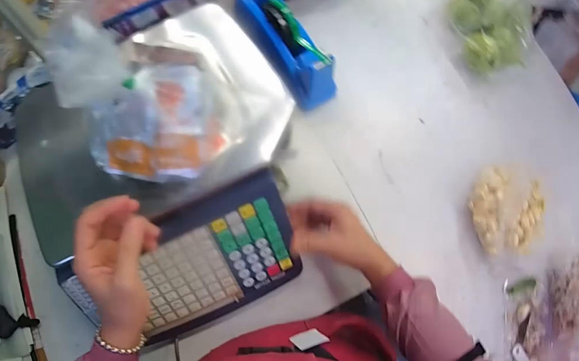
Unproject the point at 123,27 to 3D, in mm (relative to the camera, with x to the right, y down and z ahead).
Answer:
(-252, -249, 484)

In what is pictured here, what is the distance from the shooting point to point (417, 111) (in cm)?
59.6

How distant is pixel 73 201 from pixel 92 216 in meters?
0.132

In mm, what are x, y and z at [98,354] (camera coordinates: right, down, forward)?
(-180, 175, 284)

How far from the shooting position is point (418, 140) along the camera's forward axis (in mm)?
581

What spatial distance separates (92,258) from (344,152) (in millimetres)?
406

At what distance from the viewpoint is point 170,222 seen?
379mm

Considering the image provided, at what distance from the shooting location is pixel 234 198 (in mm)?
403

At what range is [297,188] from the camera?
538 mm

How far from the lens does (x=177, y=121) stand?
33.3cm

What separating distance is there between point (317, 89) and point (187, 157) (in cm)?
26.9

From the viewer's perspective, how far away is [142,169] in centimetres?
35.1

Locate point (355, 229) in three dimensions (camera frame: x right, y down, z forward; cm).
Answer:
(8.5, 6.0, 44.4)

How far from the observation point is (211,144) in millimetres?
367

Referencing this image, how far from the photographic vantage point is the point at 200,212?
0.390 m
